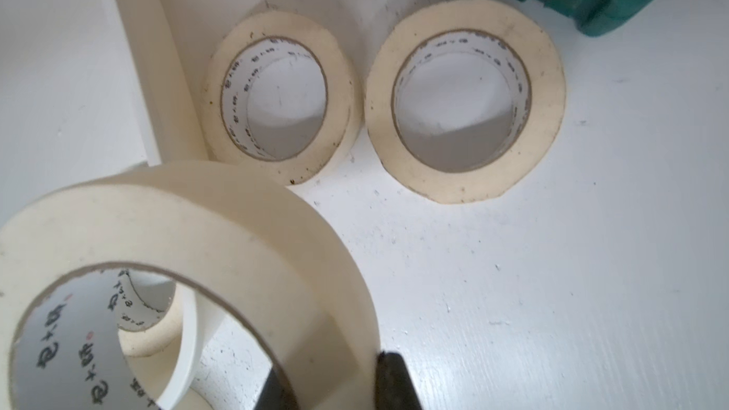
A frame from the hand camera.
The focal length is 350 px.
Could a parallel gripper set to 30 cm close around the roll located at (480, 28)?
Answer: Yes.
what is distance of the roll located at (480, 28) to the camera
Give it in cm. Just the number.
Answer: 20.9
